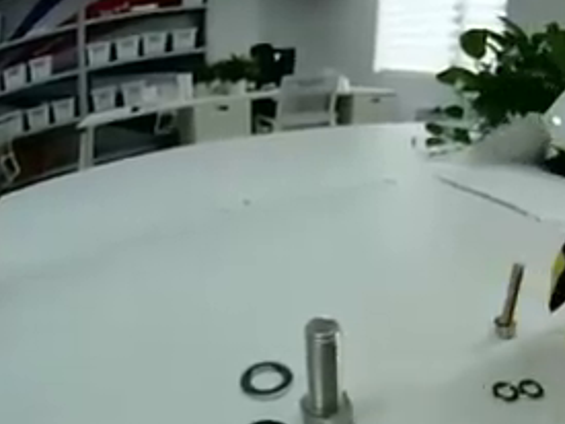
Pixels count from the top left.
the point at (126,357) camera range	31.3 cm
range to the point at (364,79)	415.2 cm
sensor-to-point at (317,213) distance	58.1 cm
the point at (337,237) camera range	49.6 cm
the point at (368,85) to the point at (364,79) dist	9.3 cm
